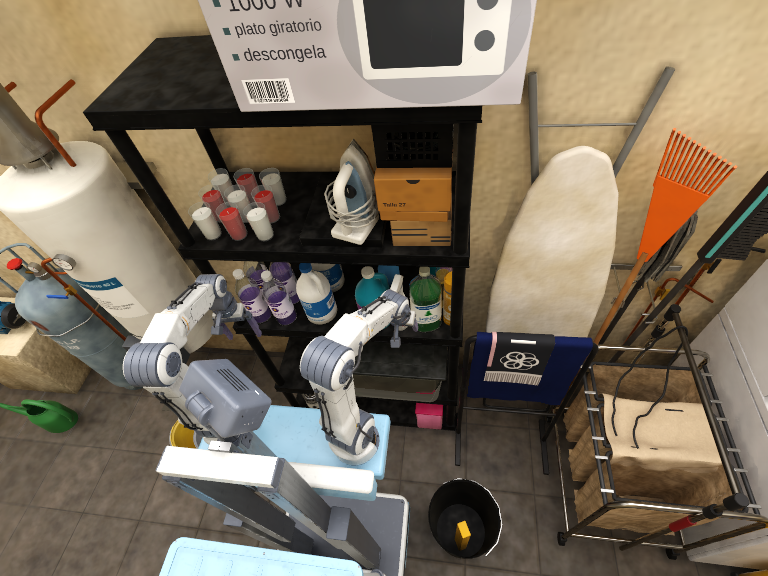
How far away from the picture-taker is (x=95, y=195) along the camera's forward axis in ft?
4.60

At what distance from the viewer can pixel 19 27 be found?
1.28 meters

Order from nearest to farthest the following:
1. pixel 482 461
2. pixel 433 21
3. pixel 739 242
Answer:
pixel 433 21 < pixel 739 242 < pixel 482 461

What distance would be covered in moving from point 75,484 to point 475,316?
235.9cm

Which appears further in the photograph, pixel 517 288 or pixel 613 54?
pixel 517 288

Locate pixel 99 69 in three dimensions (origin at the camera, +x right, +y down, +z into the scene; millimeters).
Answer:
(-894, -687, 1353)

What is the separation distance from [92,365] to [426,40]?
250.6cm

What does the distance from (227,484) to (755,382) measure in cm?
174.2

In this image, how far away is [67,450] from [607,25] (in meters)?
3.21

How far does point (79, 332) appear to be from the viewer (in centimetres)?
217.4

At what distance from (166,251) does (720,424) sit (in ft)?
7.56

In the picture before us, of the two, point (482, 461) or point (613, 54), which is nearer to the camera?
point (613, 54)

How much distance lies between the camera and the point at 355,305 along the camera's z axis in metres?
1.73

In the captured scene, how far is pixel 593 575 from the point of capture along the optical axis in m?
1.89

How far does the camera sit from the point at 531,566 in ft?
6.35

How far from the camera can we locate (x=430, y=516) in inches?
72.20

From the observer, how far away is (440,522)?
2075mm

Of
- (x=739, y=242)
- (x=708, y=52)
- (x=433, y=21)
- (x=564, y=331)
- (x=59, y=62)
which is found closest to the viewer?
(x=433, y=21)

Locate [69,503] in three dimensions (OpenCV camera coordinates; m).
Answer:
(-1.685, 1.155, 2.307)

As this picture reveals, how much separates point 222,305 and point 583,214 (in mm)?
1161

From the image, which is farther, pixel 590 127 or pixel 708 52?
pixel 590 127

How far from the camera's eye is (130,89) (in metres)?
1.04

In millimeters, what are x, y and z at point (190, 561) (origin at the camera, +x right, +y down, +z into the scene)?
(-481, 680, 1070)
